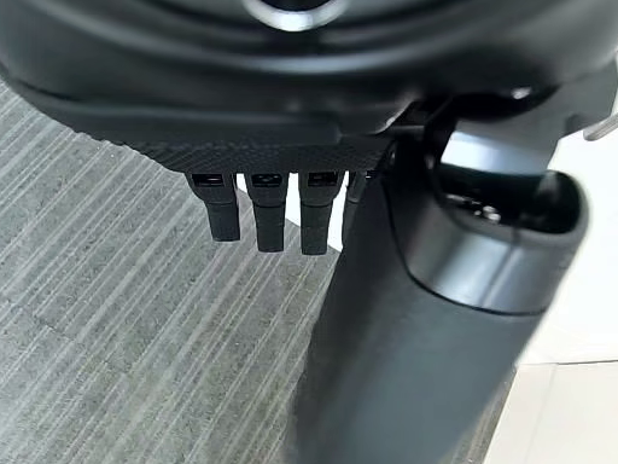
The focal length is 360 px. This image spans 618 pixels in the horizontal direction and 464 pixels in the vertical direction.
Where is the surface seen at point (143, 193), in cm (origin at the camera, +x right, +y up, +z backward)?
(-29.2, 6.7, -63.4)

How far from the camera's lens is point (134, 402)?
0.548m

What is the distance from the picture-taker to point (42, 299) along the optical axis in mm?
558

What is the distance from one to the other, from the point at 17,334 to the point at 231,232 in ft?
1.824

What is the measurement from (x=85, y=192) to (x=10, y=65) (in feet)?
2.158

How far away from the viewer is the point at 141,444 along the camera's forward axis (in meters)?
0.536

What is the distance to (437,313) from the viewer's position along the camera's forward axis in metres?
0.063

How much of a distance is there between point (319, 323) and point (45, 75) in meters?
0.068

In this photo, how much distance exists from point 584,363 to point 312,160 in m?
0.666

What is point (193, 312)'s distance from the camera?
1.961ft

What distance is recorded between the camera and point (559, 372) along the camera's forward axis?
1.968ft

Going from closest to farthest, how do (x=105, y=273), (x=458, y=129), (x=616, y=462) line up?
(x=458, y=129)
(x=616, y=462)
(x=105, y=273)

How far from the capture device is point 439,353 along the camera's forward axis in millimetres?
67

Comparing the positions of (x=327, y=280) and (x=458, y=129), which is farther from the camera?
(x=327, y=280)

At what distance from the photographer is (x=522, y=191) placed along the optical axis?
2.44 inches

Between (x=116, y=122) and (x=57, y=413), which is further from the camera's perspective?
(x=57, y=413)

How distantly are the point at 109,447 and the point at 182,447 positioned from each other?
0.351ft

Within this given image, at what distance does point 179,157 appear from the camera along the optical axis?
110 millimetres

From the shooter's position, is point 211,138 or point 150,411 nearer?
point 211,138

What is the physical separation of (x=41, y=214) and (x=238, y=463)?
51.3 centimetres

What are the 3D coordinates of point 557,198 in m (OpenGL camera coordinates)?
(0.042, 0.006, -0.064)

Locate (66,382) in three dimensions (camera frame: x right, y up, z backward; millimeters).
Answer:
(-367, -228, -536)

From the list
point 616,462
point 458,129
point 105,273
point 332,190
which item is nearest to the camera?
point 458,129
